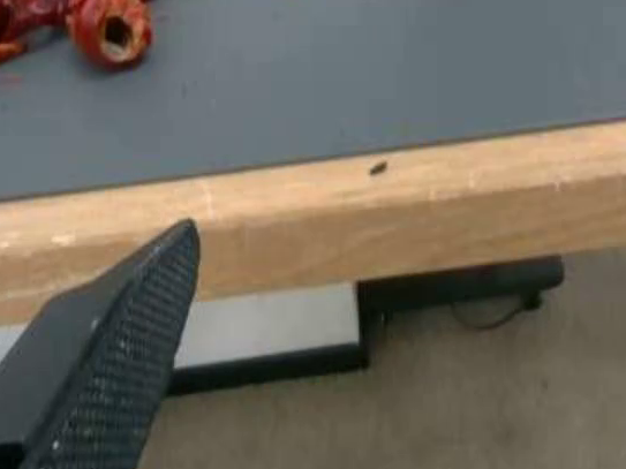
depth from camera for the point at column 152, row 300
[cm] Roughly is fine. 11
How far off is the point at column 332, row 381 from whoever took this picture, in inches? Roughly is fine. 45
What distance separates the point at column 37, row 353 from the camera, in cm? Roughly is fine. 9
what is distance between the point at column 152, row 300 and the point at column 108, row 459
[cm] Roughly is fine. 2
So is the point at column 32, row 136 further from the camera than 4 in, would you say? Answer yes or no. Yes
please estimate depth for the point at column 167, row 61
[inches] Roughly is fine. 10
